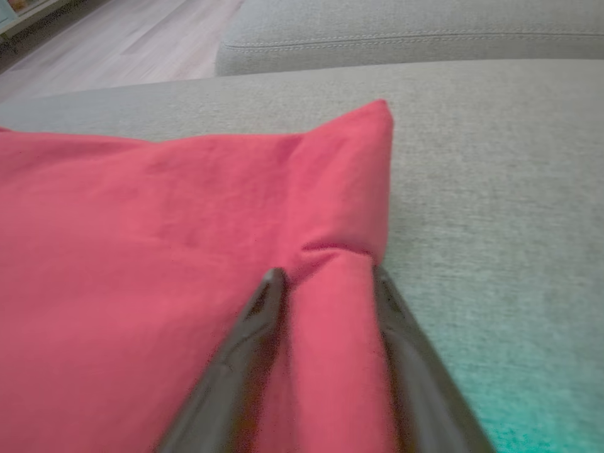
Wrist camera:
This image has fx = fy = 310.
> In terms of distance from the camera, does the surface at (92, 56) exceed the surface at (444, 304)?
yes
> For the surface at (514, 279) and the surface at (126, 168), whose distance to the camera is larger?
the surface at (126, 168)
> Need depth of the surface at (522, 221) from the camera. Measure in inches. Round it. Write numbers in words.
four inches
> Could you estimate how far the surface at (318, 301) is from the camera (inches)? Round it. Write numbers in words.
three inches
